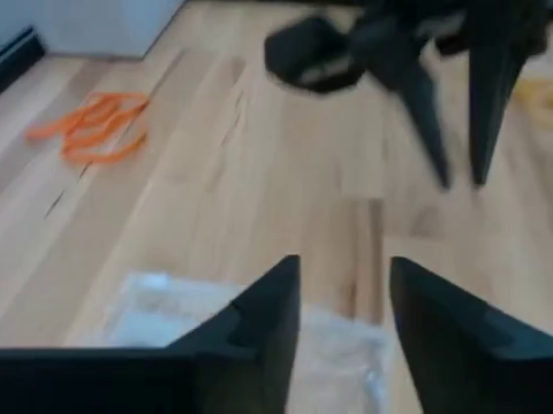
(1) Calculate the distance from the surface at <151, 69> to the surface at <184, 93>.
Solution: 60 mm
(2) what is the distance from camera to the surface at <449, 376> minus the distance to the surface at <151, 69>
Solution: -324 mm
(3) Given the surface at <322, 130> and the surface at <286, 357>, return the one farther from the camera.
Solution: the surface at <322, 130>
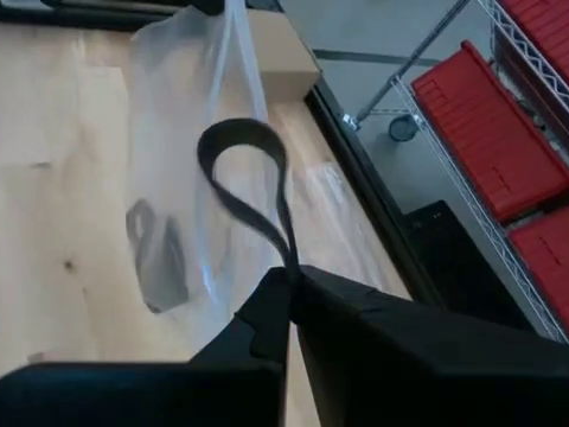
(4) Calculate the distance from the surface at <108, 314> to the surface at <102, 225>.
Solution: 76 mm
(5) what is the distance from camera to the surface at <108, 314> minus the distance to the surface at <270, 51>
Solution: -172 mm
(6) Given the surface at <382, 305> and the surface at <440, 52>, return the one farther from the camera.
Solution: the surface at <440, 52>
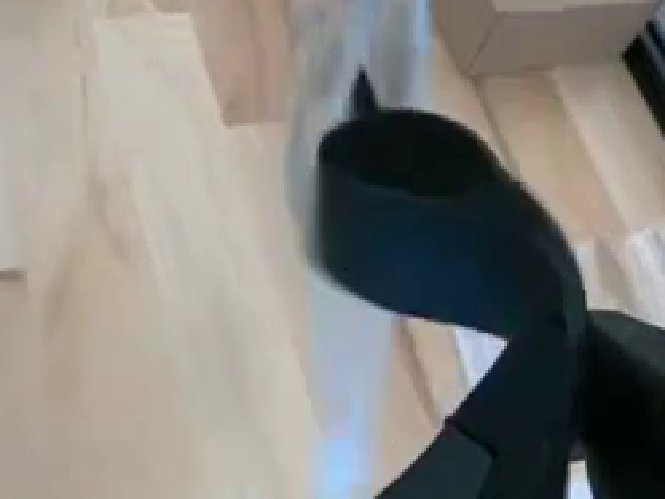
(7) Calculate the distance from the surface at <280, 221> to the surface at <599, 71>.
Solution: 206 mm
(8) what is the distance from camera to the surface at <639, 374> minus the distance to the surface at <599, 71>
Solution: -382 mm
